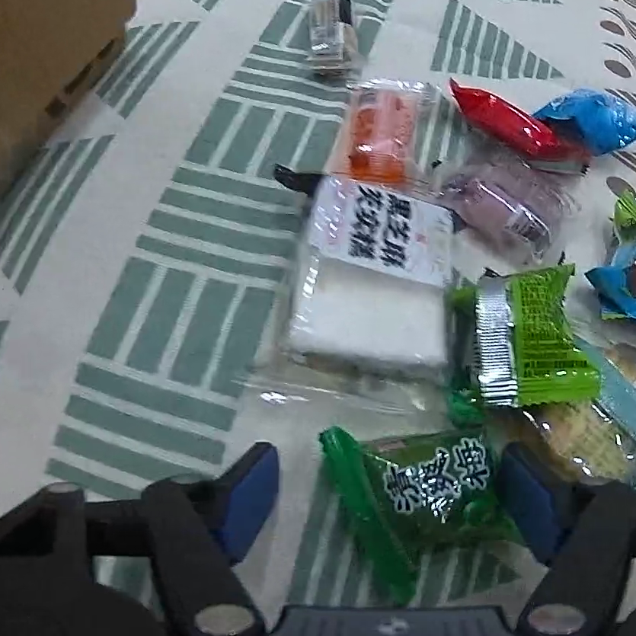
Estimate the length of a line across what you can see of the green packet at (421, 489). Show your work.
Real size ≈ 4.2 cm
Opposite edges: (351, 522), (490, 458)
Apparent size = √((490 - 351)² + (522 - 458)²) = 153 px
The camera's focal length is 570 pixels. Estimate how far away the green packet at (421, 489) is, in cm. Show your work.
Distance = focal length · real size / apparent size = 570 · 4.2 / 153 = 15.6 cm
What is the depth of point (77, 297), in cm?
16.6
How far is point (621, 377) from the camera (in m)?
0.173
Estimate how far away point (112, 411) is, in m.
0.155
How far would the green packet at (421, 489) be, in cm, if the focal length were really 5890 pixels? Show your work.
Distance = focal length · real size / apparent size = 5890 · 4.2 / 153 = 161.7 cm
